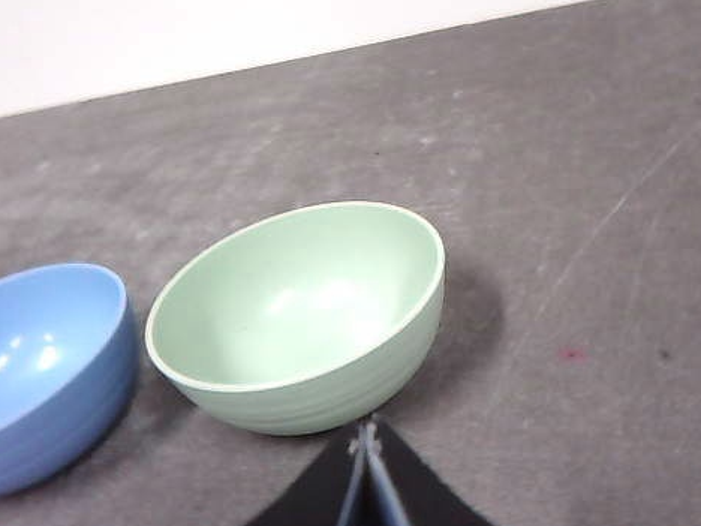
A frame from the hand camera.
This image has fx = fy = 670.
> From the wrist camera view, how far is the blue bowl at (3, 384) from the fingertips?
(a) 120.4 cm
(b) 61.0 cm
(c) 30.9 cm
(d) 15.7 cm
c
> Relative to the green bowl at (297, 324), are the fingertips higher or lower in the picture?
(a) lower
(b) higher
a
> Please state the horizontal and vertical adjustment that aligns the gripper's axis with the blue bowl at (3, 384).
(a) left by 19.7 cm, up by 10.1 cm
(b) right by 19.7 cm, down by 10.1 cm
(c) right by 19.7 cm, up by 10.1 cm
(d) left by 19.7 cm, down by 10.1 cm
d
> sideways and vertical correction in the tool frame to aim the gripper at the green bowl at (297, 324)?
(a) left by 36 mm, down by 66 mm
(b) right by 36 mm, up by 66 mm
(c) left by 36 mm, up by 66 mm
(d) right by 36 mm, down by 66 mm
a
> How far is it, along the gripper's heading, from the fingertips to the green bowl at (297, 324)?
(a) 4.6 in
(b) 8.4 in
b
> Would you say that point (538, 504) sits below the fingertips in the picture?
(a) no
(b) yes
b
